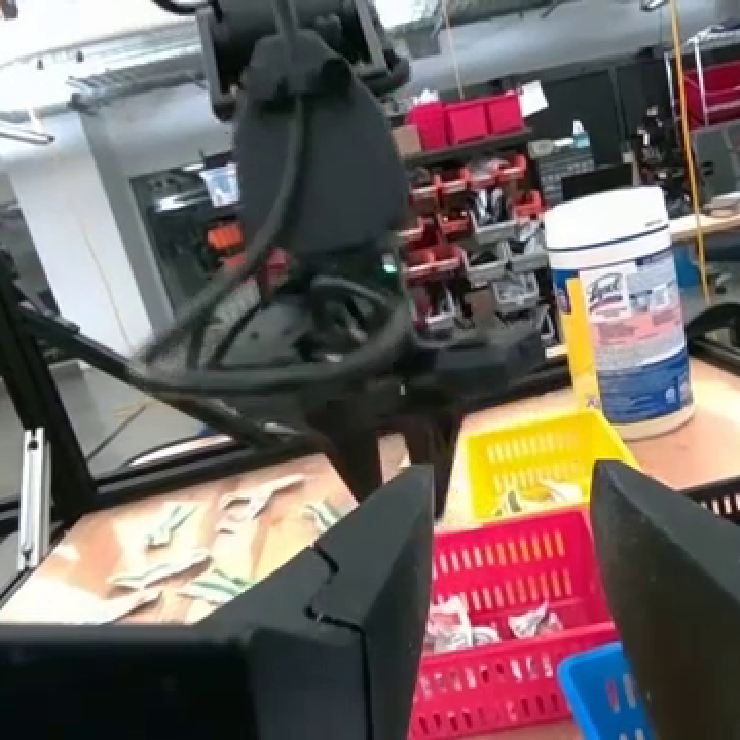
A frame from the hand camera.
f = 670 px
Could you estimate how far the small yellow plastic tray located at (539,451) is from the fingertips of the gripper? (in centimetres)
Approx. 43 centimetres.

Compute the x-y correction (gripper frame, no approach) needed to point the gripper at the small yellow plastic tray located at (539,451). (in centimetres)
Right by 6 centimetres, down by 19 centimetres.

